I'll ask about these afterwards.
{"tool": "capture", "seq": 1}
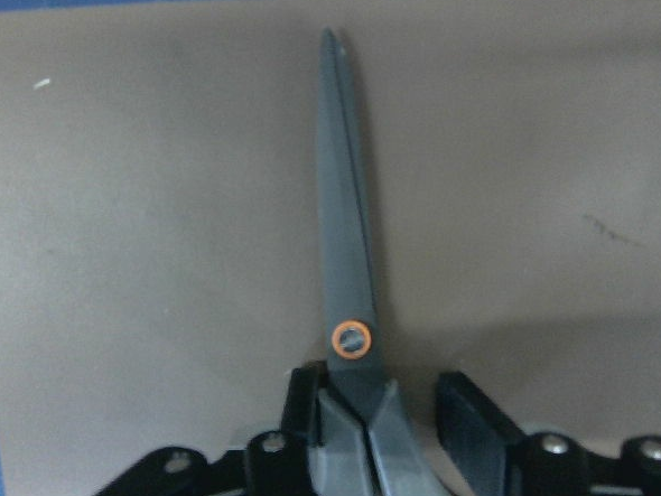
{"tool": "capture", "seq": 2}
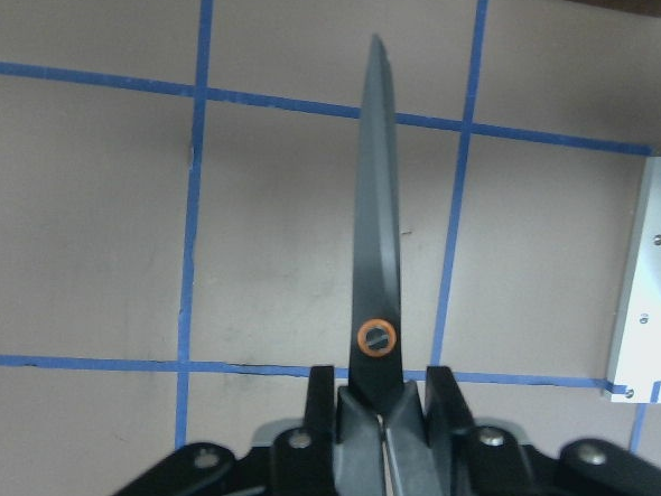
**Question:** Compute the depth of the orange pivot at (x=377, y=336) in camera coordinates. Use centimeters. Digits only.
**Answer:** 14.4

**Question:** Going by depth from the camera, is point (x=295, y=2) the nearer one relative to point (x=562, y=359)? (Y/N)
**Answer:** Y

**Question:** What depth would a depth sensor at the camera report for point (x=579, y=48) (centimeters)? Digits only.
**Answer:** 48.7

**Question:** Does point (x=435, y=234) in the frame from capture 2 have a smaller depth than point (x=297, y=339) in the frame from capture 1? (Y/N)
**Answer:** N

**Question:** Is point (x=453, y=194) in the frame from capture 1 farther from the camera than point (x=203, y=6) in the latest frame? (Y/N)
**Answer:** N

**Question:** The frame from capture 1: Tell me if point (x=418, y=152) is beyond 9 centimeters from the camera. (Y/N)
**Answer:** Y

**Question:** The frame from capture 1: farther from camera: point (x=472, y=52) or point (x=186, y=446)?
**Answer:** point (x=186, y=446)

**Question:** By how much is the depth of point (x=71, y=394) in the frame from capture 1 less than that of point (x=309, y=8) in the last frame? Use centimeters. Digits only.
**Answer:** 28.8

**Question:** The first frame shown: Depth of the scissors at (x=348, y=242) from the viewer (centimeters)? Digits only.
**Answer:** 13.7

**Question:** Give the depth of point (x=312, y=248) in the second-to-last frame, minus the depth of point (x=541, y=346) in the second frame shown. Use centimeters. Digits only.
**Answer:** -36.4

